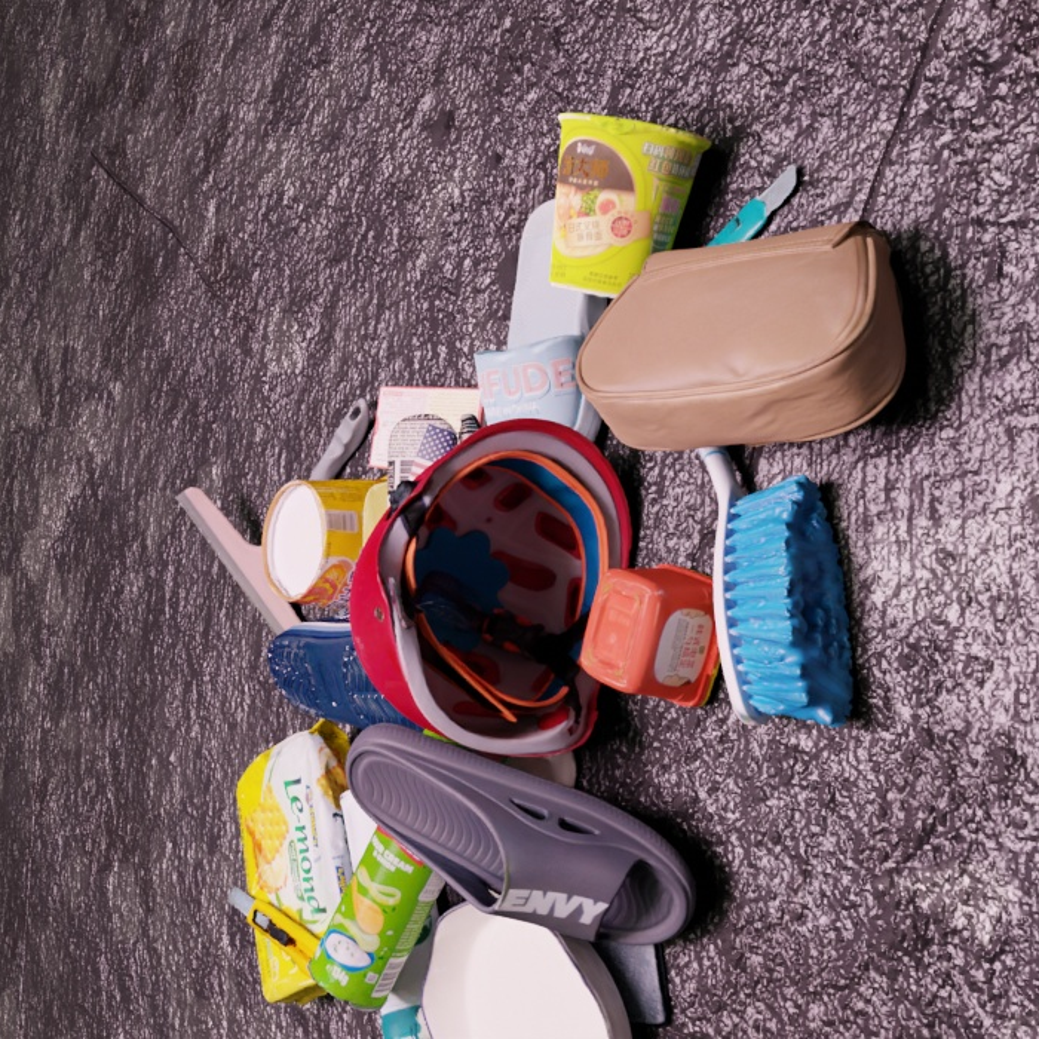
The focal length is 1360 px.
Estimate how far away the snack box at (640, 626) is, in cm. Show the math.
Edges: (667, 564), (667, 700)
Physical size ≈ 9.4 cm
Size in the image = 700 - 564 = 136 px
Distance = focal length × physical size / size in the image = 1360 × 9.4 / 136 = 94.0 cm
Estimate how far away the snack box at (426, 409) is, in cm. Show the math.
Edges: (375, 411), (480, 411)
Physical size ≈ 9.3 cm
Size in the image = 480 - 375 = 105 px
Distance = focal length × physical size / size in the image = 1360 × 9.3 / 105 = 120.5 cm
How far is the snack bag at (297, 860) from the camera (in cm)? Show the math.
Edges: (318, 719), (299, 1002)
Physical size ≈ 26.1 cm
Size in the image = √((318 - 299)² + (1002 - 719)²) = 284 px
Distance = focal length × physical size / size in the image = 1360 × 26.1 / 284 = 125.0 cm
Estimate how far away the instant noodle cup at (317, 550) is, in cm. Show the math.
Edges: (324, 479), (324, 606)
Physical size ≈ 11.5 cm
Size in the image = 606 - 479 = 127 px
Distance = focal length × physical size / size in the image = 1360 × 11.5 / 127 = 123.1 cm
